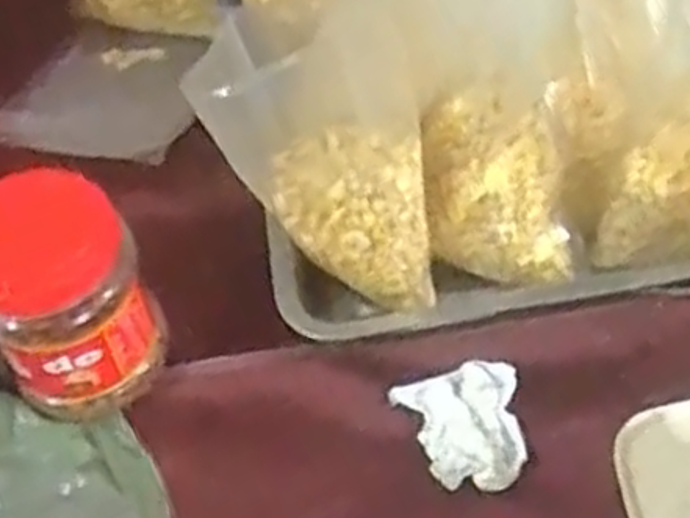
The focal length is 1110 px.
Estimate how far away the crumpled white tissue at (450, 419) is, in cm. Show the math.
Edges: (387, 392), (515, 392)
Physical size ≈ 7.4 cm
Size in pixels = 515 − 387 = 128 px
Distance from the camera = focal length × physical size / size in pixels = 1110 × 7.4 / 128 = 64.2 cm
